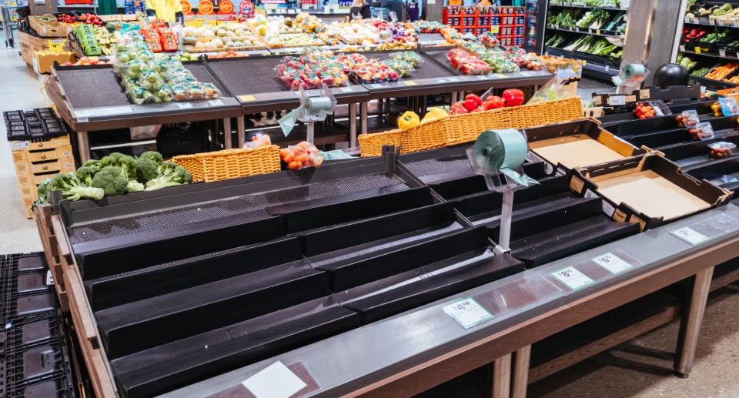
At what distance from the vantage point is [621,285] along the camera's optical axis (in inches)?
80.1

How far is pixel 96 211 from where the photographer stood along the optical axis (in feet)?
6.50

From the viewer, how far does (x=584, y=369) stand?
273cm

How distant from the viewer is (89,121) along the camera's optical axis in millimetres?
3848

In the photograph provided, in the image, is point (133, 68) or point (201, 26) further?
point (201, 26)

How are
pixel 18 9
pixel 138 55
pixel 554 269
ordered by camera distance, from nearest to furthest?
1. pixel 554 269
2. pixel 138 55
3. pixel 18 9

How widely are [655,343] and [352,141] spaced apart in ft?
9.69

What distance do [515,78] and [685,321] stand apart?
12.0 ft

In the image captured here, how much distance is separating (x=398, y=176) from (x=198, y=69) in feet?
10.1

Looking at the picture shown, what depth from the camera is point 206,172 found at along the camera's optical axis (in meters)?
2.24

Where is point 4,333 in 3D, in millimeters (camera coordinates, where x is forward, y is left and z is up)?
(2162, 1388, -512)

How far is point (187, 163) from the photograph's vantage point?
231 cm

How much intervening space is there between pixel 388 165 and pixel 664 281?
1197 millimetres

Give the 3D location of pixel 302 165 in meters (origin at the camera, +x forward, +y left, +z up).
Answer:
(2.36, 0.28, 0.14)

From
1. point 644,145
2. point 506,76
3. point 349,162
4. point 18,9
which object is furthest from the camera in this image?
point 18,9

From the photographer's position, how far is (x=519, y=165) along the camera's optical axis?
1873 millimetres

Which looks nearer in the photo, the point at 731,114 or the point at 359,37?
the point at 731,114

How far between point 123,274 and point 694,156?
3.06m

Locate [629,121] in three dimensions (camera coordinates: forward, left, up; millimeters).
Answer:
(3270, -1493, 447)

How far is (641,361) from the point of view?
9.16 feet

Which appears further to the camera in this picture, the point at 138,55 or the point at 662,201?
the point at 138,55

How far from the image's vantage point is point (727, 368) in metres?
2.72

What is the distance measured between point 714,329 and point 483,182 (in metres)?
1.63
